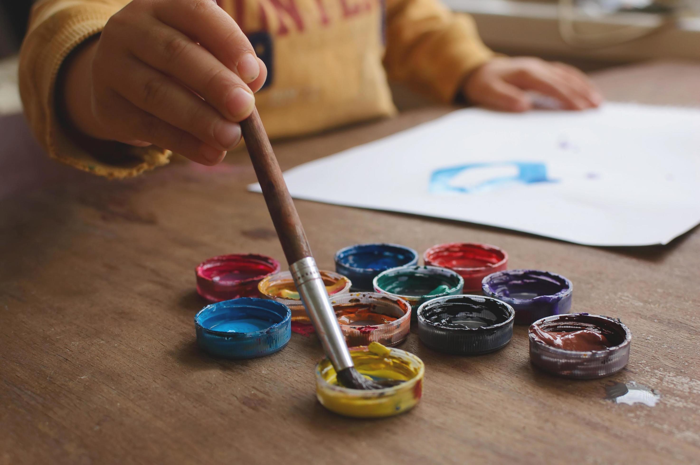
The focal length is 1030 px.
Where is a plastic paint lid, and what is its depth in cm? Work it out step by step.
Position in the image: (373, 369)
Edges: (316, 393), (423, 373)
Apparent size = sqrt((423 - 316)^2 + (393 - 373)^2) = 109 px
Real size ≈ 3.2 cm
Distance from the camera = focal length * real size / apparent size = 1030 * 3.2 / 109 = 30.2 cm
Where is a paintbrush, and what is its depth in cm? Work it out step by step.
Position in the image: (300, 255)
Edges: (247, 119), (354, 387)
Apparent size = sqrt((354 - 247)^2 + (387 - 119)^2) = 289 px
Real size ≈ 8.8 cm
Distance from the camera = focal length * real size / apparent size = 1030 * 8.8 / 289 = 31.4 cm
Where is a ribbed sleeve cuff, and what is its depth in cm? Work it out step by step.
Position in the image: (457, 61)
Edges: (440, 100), (470, 20)
Apparent size = sqrt((470 - 440)^2 + (100 - 20)^2) = 85 px
Real size ≈ 5.8 cm
Distance from the camera = focal length * real size / apparent size = 1030 * 5.8 / 85 = 70.3 cm
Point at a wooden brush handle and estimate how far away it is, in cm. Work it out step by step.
Position in the image: (274, 189)
Edges: (248, 117), (300, 259)
Apparent size = sqrt((300 - 248)^2 + (259 - 117)^2) = 151 px
Real size ≈ 4.7 cm
Distance from the camera = focal length * real size / apparent size = 1030 * 4.7 / 151 = 32.1 cm
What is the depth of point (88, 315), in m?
0.35
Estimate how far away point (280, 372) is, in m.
0.32
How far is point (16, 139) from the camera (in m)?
0.70
